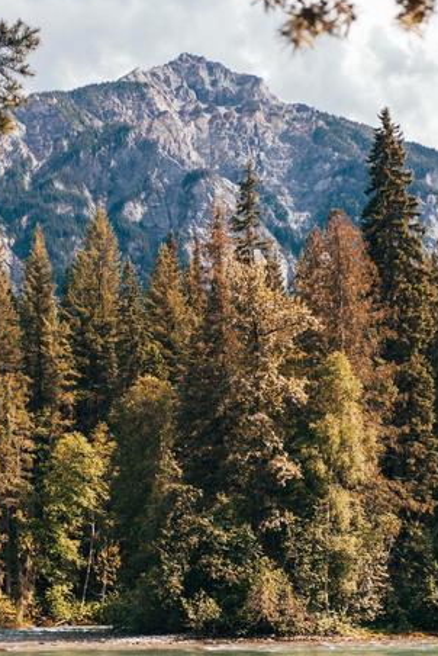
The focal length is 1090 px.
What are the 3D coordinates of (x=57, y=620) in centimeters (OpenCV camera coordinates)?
(-796, 1438, 5235)

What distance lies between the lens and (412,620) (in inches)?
1708

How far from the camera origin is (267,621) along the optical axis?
38429mm

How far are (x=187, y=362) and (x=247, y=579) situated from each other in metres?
9.97

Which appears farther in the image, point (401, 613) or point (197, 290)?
point (197, 290)

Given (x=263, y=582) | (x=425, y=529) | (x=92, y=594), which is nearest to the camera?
(x=263, y=582)

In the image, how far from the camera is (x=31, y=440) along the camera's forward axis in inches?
2343

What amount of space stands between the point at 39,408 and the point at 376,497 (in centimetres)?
2408

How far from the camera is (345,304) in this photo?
4645cm

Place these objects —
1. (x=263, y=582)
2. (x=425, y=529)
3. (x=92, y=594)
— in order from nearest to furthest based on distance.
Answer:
(x=263, y=582), (x=425, y=529), (x=92, y=594)

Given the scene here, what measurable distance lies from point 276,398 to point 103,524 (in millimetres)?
18832

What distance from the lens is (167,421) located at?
45.3 m

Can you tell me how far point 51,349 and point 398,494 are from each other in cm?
2411

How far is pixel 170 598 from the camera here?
39299 millimetres

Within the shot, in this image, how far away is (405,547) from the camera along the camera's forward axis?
45.6 metres

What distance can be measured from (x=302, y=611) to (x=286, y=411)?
7.98 meters

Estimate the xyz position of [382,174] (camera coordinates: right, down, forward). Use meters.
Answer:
(7.53, -7.00, 52.57)

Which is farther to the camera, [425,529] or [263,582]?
[425,529]

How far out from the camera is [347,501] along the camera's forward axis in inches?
1640

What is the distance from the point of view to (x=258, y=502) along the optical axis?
41597mm

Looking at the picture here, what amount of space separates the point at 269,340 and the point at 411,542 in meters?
11.1

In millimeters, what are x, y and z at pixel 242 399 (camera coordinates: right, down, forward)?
(910, 2763, 41886)

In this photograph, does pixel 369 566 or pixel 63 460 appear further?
pixel 63 460
